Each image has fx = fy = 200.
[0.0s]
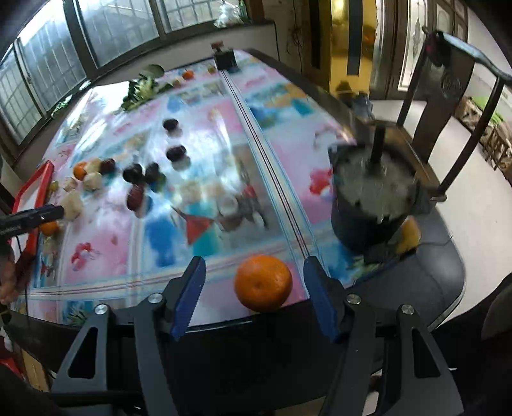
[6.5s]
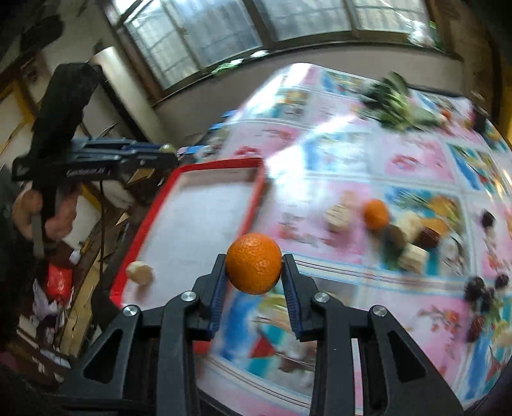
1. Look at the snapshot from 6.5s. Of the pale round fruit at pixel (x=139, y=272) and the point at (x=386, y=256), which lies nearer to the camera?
point at (x=386, y=256)
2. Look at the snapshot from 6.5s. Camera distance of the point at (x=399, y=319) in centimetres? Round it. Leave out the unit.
13
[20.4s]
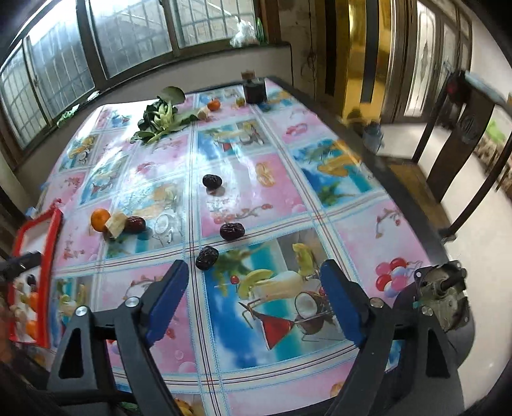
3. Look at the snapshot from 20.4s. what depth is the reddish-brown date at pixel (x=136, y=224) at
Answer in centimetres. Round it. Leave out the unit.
23
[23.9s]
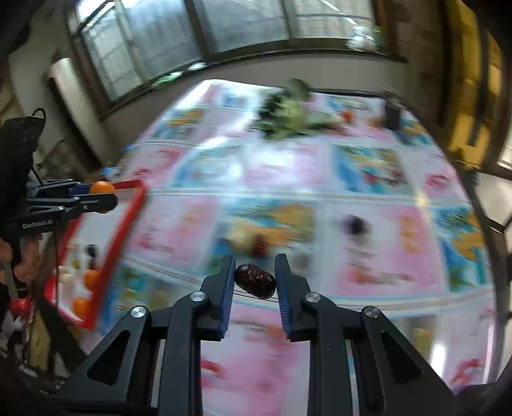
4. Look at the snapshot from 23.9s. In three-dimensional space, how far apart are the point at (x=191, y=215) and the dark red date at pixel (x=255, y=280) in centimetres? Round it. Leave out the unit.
21
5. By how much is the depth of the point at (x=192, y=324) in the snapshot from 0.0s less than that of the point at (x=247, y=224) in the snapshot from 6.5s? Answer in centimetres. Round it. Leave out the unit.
13
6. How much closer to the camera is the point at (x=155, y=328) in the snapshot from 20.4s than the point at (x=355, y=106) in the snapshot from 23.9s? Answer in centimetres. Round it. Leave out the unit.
36
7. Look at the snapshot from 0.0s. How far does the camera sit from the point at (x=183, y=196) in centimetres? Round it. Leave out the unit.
19
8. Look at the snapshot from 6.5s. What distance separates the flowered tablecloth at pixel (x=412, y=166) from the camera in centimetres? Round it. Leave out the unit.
23
